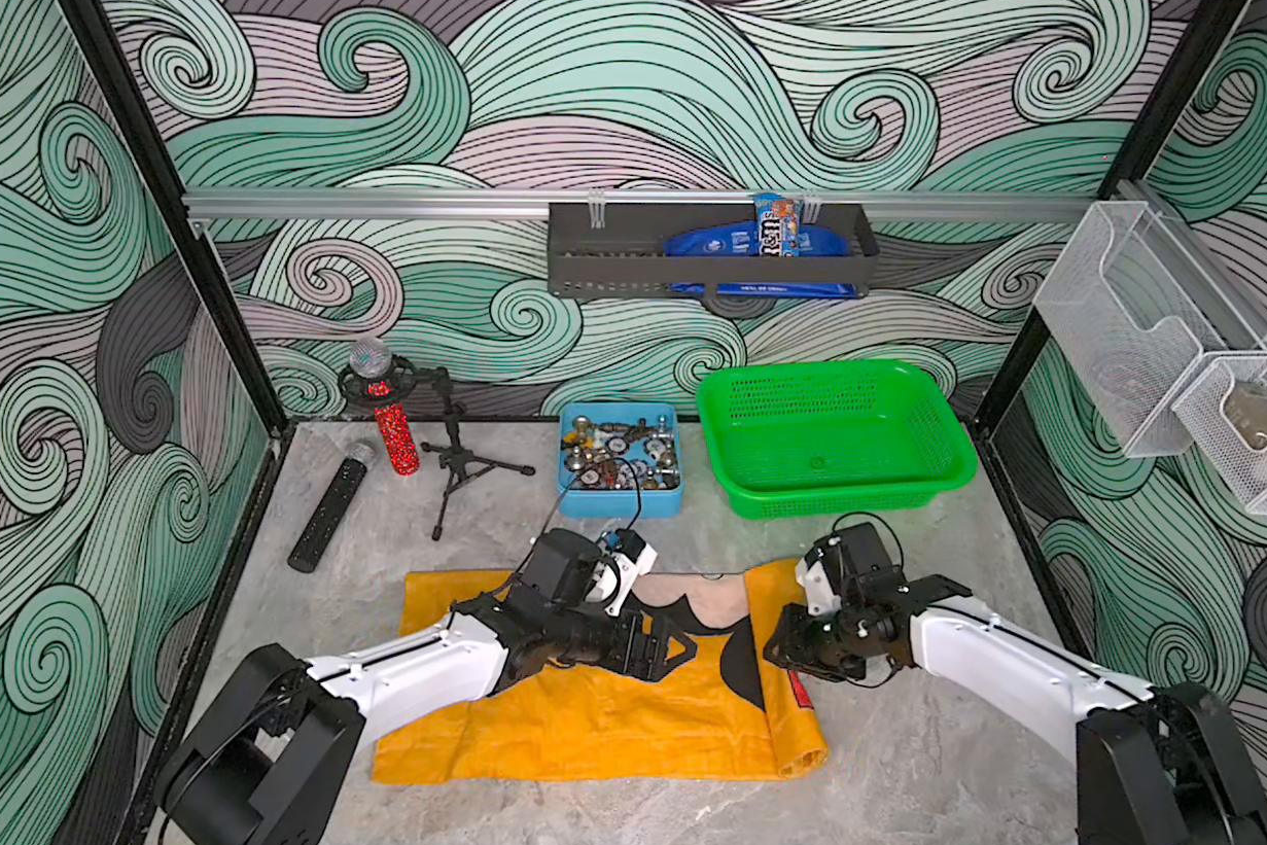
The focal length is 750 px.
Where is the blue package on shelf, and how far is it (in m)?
(778, 229), 0.914 m
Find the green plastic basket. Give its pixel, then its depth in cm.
(789, 439), 120.2 cm
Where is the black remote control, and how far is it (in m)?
(346, 481), 1.108 m
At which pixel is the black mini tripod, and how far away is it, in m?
(455, 457), 1.088 m
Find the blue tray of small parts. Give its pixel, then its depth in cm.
(617, 460), 117.4 cm
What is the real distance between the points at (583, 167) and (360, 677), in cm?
71.7
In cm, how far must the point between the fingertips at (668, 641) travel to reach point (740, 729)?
15.1
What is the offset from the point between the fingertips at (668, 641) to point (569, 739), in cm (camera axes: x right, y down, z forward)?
-11.4, 12.3, 3.2
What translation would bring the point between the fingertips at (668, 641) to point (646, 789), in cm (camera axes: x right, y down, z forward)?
-2.4, 17.1, 0.3
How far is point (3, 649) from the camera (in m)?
0.71
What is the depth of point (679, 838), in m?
0.82
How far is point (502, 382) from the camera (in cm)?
122.1
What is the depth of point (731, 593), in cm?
101.3
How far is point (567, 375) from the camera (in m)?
1.20
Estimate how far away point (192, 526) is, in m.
1.04
